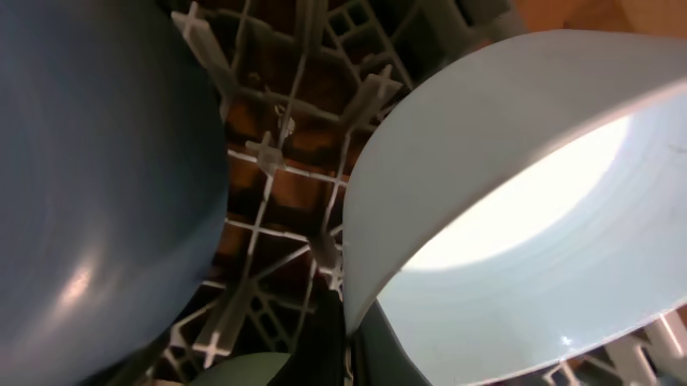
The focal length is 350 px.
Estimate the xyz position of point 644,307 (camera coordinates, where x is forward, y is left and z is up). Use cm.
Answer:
(12.8, -11.3, -4.3)

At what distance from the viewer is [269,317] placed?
202 millimetres

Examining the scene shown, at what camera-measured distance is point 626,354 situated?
0.560 ft

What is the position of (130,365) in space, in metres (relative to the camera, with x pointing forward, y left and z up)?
(0.152, 0.093, -0.077)

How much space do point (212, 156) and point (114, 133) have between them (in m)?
0.037

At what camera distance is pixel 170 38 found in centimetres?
13.3

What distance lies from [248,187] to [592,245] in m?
0.174

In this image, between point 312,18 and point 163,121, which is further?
point 312,18

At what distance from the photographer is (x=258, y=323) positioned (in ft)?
0.661

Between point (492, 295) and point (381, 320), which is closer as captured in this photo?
point (381, 320)

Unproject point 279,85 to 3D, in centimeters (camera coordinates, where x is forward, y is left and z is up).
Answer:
(21.1, 3.7, 6.4)

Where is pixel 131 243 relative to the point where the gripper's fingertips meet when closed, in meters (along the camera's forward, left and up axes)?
(0.023, 0.071, 0.017)

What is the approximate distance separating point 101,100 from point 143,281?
63 mm

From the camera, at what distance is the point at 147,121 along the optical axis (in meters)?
0.118

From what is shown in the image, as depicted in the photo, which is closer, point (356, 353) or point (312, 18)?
point (356, 353)

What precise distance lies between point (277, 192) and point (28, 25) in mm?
131

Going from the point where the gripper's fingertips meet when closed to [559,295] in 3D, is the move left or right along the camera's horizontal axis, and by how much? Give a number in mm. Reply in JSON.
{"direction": "right", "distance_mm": 91}

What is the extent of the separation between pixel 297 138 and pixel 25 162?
133 millimetres

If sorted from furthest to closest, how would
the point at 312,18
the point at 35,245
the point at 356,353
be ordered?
the point at 312,18 → the point at 35,245 → the point at 356,353

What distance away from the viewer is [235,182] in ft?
0.689

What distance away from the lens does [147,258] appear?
12.1 centimetres

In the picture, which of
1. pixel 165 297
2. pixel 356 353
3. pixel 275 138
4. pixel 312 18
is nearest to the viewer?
pixel 356 353

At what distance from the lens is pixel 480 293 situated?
150 mm

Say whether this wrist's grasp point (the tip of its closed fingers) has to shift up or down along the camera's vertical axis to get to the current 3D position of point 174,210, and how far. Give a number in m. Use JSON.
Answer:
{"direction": "up", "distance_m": 0.028}

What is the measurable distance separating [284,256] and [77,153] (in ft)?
0.391

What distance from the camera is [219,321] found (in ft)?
0.474

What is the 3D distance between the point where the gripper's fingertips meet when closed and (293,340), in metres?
0.121
